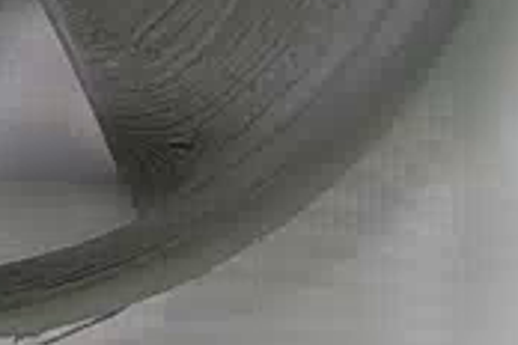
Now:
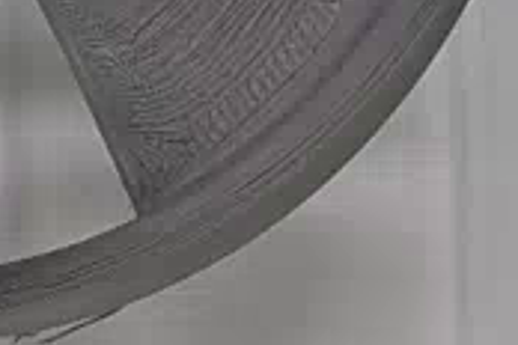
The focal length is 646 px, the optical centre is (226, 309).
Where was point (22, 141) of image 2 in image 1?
[476, 78]
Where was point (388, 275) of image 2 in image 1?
out of view
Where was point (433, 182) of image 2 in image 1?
out of view
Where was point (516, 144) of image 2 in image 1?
out of view
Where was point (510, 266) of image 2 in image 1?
out of view
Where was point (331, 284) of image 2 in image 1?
out of view
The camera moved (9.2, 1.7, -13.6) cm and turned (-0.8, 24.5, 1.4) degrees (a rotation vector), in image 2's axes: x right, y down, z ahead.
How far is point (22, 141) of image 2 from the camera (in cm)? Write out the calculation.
In image 1: (476, 78)
Lens distortion: small
Corrected for the turn = (476, 78) rotated by (0.8, -24.5, -1.4) degrees = (183, 81)
Parallax in x = 183 − 22 = 161 px
Pixels from centre = 183 − 226 = -43 px
Depth = (focal length × move right − pixels from centre × move ahead) ÷ parallax = (646 × 9.2 − (-43) × (-13.6)) ÷ 161 = (5943.2 − 584.8) ÷ 161 = 5358.4 ÷ 161 = 33.3 cm
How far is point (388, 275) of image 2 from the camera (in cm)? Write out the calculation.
In image 1: out of view, so can't triangulate
Depth by eye ≈ 40.5 cm
